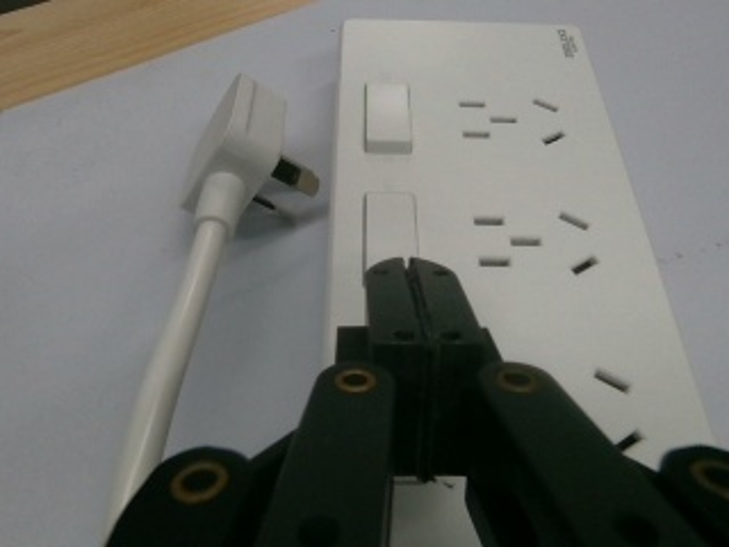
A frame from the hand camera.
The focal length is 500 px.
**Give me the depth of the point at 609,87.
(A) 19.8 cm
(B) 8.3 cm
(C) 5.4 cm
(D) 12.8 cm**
(A)

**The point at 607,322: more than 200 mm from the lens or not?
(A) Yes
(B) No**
(B)

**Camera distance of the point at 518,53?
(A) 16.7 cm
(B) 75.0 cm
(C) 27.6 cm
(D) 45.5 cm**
(A)

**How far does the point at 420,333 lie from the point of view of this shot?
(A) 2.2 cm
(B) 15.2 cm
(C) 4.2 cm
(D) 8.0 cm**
(D)

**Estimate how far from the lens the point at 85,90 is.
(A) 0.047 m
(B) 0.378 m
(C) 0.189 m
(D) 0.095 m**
(C)

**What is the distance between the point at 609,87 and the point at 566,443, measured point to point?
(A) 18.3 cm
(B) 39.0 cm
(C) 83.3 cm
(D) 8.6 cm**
(A)

